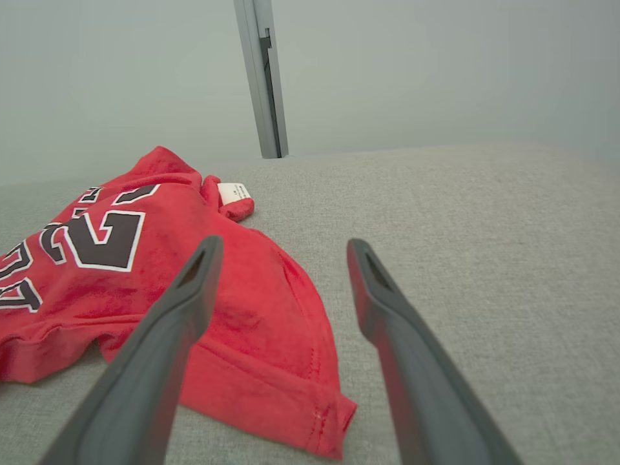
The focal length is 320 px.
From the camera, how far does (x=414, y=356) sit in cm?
7.1

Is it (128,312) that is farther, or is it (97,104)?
(97,104)

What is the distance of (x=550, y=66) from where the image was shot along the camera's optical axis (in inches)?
23.47

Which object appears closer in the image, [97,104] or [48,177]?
[97,104]

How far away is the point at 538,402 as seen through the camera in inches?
6.12

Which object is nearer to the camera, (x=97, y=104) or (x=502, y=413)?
(x=502, y=413)

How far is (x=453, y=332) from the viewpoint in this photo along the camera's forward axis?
188 mm

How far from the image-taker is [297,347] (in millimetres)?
167

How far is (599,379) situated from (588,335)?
1.07 inches

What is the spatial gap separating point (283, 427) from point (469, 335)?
0.382 ft

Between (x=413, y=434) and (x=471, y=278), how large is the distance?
0.180 metres

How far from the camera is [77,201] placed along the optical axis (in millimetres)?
267

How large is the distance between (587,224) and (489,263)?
0.104 metres

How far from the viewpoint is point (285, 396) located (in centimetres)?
14.2

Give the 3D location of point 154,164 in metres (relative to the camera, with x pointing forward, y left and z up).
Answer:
(0.286, 0.146, 0.064)

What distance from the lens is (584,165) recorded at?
34.9 centimetres

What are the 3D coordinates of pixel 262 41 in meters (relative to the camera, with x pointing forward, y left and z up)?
(0.600, 0.092, 0.371)

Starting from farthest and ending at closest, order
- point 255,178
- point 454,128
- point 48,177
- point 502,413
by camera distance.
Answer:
point 48,177 → point 454,128 → point 255,178 → point 502,413

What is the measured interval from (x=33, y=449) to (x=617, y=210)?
444mm

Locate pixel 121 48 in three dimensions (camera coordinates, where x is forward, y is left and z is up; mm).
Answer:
(599, 380, 373)

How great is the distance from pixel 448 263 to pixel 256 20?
22.89 inches

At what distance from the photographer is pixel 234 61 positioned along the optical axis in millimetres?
611

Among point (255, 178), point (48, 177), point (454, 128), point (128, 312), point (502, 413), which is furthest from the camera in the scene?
point (48, 177)
